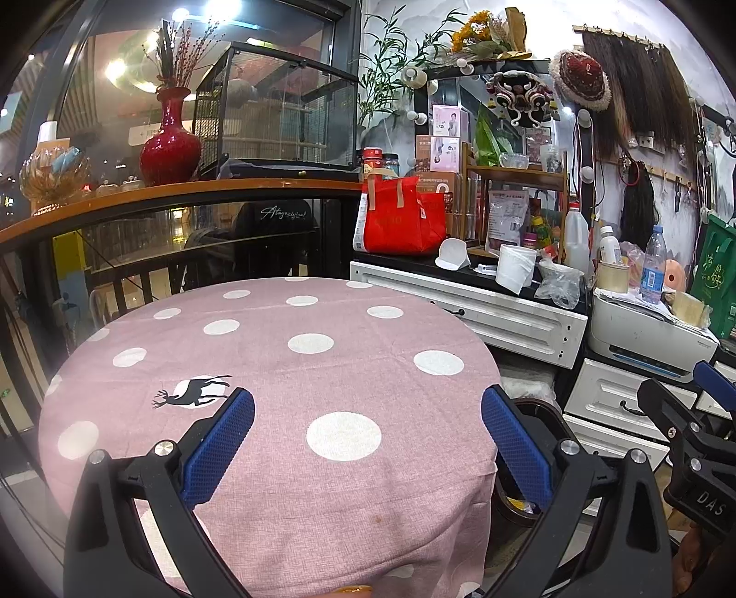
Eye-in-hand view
Would someone who claims the red vase lies left of the image centre be mistaken?
Answer:
No
Does dragging the red vase rightward take it away from the middle of the image?
Answer:
No
